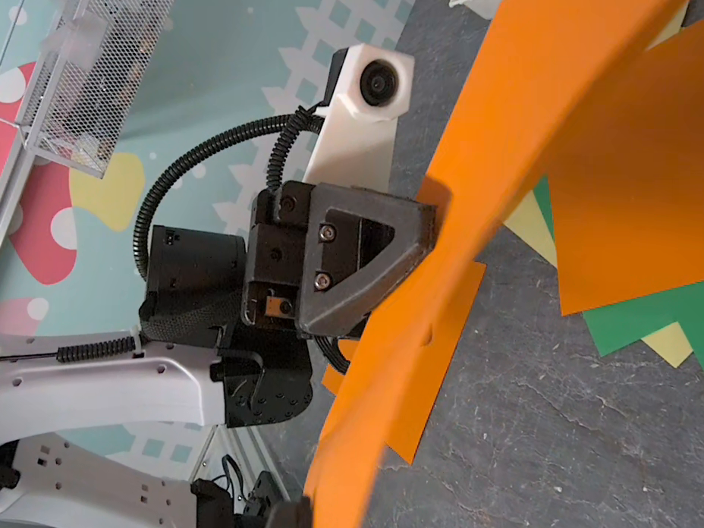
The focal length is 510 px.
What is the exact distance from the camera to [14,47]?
601mm

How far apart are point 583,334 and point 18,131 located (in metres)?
0.673

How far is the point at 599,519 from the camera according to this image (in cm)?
35.3

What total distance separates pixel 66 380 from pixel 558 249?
0.386 m

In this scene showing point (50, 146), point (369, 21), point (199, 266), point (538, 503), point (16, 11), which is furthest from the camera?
point (369, 21)

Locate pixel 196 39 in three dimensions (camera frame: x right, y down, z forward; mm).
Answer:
(-223, -296, 695)

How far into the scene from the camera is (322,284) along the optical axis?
0.232 metres

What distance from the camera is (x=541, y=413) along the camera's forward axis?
16.05 inches

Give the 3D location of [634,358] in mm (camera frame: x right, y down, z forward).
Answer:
(189, 59, 368)

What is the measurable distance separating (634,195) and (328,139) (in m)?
0.262

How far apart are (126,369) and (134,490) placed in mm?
198

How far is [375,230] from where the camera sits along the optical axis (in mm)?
239

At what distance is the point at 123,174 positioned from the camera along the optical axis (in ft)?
2.283

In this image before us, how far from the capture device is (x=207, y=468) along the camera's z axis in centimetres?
83.5

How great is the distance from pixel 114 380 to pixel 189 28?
526 mm

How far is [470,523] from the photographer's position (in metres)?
0.425

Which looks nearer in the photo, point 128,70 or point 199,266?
point 199,266

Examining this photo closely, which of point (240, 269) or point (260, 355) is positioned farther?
point (260, 355)

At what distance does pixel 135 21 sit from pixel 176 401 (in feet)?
1.320

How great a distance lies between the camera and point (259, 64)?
2.442 feet

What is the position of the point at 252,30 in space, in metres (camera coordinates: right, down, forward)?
(-0.149, -0.318, 0.727)

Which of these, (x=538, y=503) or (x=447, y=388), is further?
(x=447, y=388)

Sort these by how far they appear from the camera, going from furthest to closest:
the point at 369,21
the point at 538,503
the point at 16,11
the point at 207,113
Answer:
the point at 369,21
the point at 207,113
the point at 16,11
the point at 538,503
